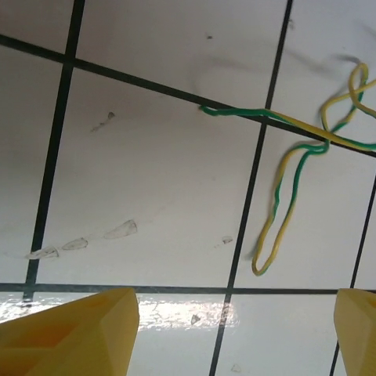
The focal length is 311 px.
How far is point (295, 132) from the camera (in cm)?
18.5
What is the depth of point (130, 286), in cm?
15.4
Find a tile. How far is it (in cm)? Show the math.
Position in the image: (139, 156)
Edge pixels: (55, 175), (241, 210)
Apparent size = sqrt((241 - 55)^2 + (210 - 175)^2) = 189 px
Real size ≈ 9.3 cm
Distance from the camera = focal length * real size / apparent size = 311 * 9.3 / 189 = 15.3 cm
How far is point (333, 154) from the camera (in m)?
0.199
